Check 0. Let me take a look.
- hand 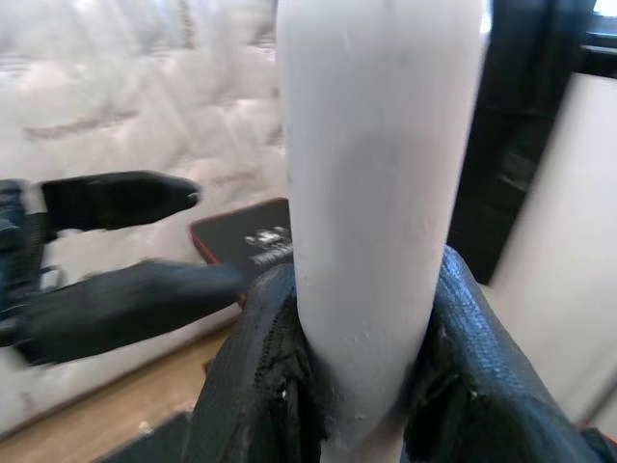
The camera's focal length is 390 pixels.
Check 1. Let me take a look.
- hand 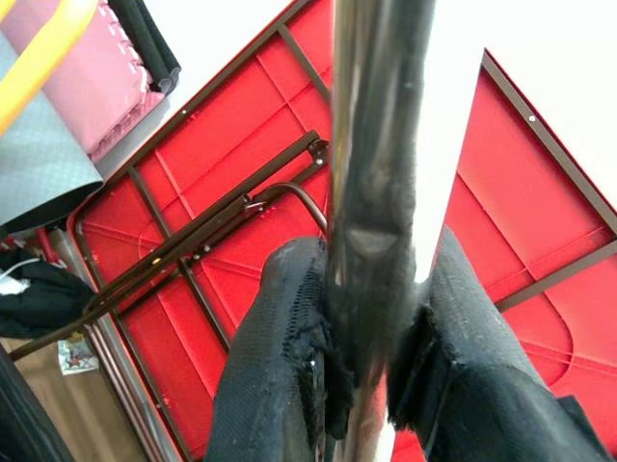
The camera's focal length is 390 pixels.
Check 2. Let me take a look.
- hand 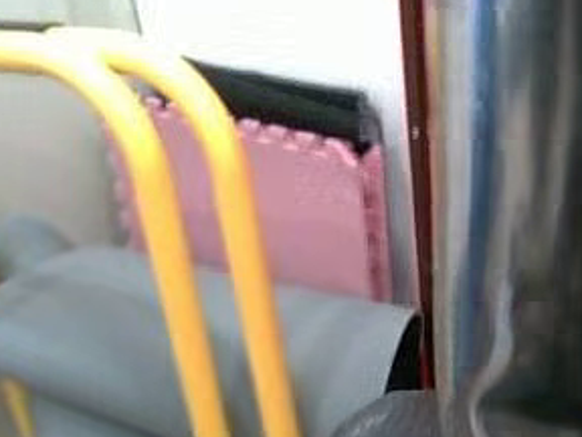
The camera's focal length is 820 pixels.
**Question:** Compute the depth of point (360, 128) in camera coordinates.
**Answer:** 108 cm

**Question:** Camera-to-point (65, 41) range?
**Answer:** 85 cm

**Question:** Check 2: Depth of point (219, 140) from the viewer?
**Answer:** 82 cm

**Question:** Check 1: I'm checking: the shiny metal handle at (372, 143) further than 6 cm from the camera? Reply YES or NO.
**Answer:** YES

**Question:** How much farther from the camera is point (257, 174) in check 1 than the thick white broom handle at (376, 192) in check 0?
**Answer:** 60 cm

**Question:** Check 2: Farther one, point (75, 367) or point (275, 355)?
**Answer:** Point (75, 367)

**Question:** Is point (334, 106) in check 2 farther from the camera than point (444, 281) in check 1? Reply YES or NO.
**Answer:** YES

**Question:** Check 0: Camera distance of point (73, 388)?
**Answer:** 94 cm

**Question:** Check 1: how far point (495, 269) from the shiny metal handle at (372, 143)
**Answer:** 60 cm

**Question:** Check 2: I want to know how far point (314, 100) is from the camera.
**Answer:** 112 cm

